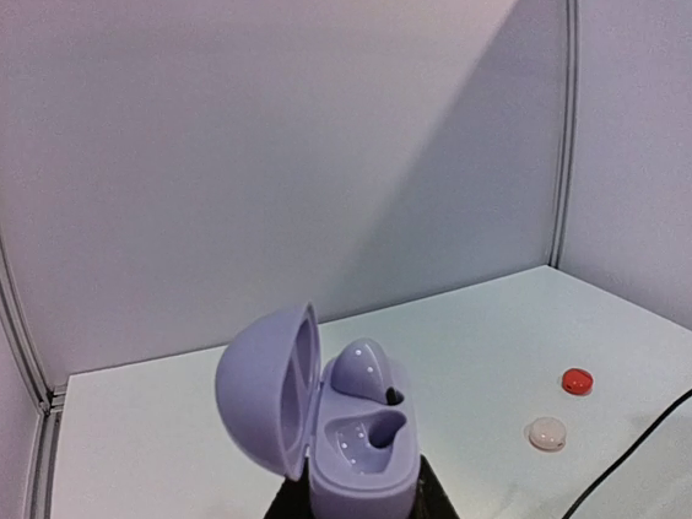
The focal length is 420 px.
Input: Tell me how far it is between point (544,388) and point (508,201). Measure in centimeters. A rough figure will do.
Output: 48 cm
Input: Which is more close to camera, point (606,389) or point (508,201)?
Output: Point (606,389)
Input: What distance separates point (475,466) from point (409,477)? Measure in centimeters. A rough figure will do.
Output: 44 cm
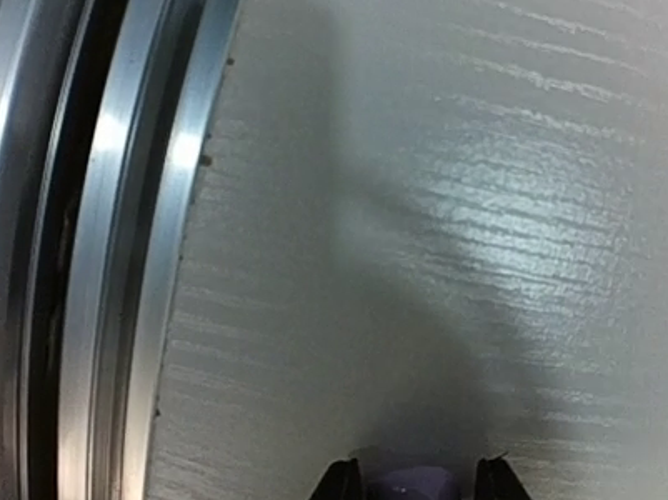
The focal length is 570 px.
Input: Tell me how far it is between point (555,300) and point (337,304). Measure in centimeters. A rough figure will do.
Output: 4 cm
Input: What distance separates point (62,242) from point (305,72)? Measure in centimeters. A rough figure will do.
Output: 6 cm
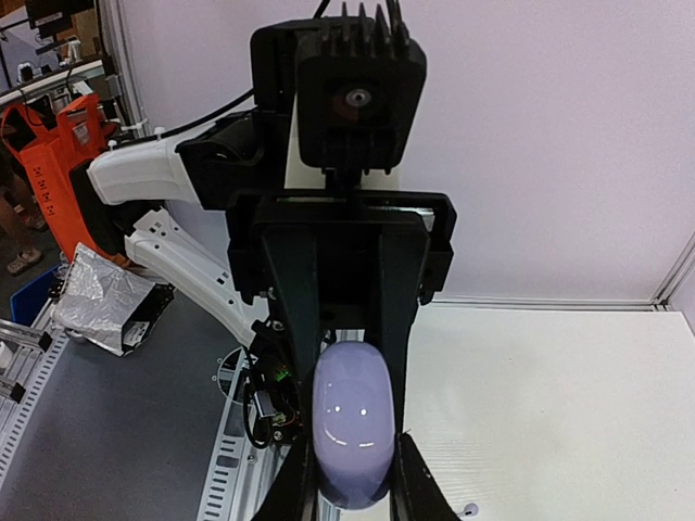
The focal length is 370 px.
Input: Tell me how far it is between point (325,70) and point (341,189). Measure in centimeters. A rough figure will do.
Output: 8 cm
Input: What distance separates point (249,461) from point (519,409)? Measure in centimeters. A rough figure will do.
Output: 37 cm
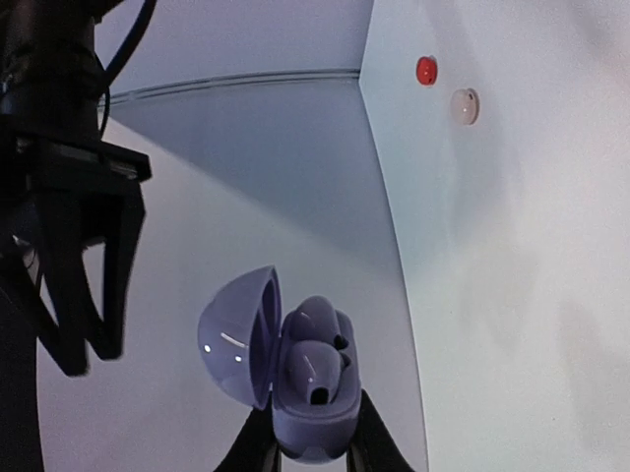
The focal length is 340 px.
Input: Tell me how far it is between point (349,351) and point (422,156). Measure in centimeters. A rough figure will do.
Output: 56 cm
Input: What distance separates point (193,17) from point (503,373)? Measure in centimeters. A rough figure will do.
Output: 103 cm
